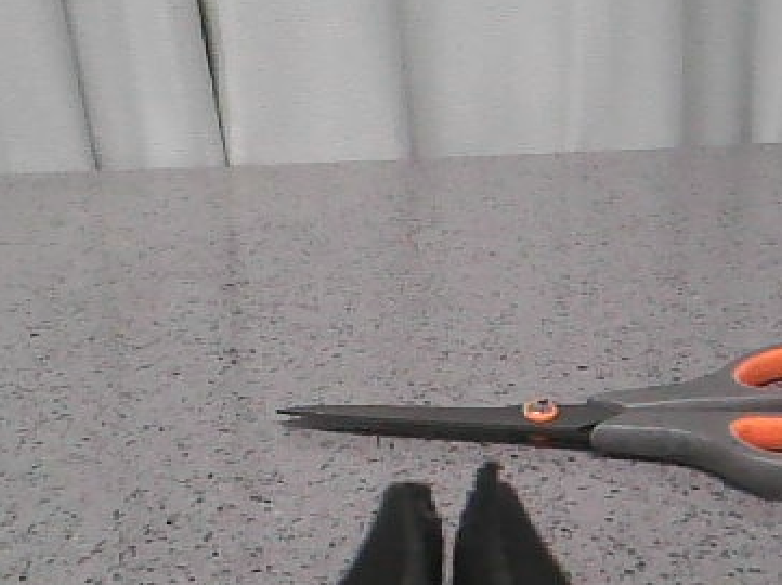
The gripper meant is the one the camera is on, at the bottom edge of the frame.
- Is the gripper's aim off the scissors at (666, 423) by no more than 5 cm?
- No.
